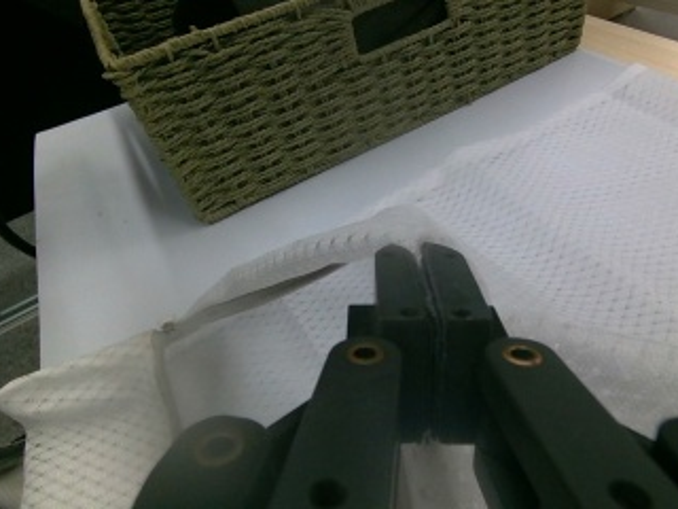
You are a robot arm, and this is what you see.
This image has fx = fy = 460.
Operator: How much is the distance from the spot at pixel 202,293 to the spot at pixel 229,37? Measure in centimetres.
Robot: approximately 15.6 centimeters
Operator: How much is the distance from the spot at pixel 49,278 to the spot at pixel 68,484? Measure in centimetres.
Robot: approximately 17.7 centimeters
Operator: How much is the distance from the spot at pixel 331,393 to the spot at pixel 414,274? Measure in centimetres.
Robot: approximately 4.0 centimeters
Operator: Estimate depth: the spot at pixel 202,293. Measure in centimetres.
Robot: approximately 29.5 centimeters
